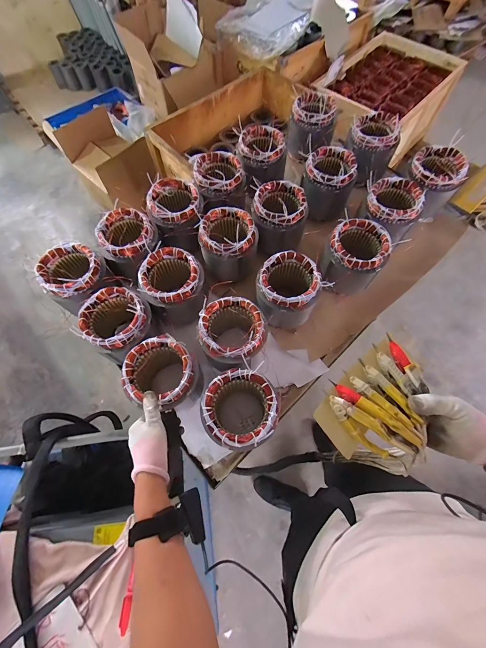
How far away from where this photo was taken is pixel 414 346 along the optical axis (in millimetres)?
1685

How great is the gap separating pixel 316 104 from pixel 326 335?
2.614ft

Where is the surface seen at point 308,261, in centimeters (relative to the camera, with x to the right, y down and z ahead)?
(15.8, -15.1, 65.0)

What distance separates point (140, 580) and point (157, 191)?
817 mm

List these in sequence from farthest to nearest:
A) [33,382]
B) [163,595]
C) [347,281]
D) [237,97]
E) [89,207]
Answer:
[89,207] → [237,97] → [33,382] → [347,281] → [163,595]

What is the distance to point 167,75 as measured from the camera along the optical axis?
1.82 m

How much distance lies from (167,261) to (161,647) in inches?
25.81

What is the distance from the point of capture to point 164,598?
315 millimetres

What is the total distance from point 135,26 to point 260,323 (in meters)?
2.58

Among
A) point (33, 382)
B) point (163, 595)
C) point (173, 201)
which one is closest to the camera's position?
point (163, 595)

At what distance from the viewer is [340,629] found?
25.2 cm

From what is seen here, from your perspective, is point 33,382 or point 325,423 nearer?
point 325,423

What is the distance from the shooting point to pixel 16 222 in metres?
2.01

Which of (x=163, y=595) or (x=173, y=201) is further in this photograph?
(x=173, y=201)

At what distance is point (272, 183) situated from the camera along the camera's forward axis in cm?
76.5

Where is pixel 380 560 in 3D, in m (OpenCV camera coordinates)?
(0.145, 0.249, 0.284)

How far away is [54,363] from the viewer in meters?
1.66

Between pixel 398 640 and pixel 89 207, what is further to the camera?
pixel 89 207

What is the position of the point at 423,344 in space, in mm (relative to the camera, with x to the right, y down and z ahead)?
(1124, 127, 1681)

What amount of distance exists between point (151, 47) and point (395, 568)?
9.871ft

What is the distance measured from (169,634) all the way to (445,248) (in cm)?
106.2

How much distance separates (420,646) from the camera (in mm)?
203

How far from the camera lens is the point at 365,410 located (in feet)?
1.14
